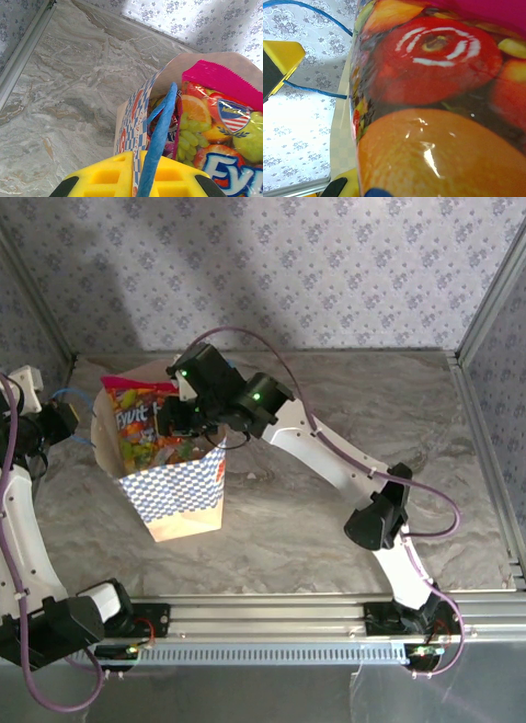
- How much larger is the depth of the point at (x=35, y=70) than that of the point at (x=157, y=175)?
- 32.2 centimetres
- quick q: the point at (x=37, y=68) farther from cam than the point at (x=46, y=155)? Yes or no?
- yes
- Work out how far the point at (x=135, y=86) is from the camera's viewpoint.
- 47.7 centimetres
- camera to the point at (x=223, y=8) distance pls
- 48.5 centimetres
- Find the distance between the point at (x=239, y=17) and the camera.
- 50.4 centimetres
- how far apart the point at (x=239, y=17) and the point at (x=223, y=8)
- 6.6 centimetres
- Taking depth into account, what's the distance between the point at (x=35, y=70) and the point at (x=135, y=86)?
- 26.3 centimetres
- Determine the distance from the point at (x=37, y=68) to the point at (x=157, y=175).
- 42.4 centimetres
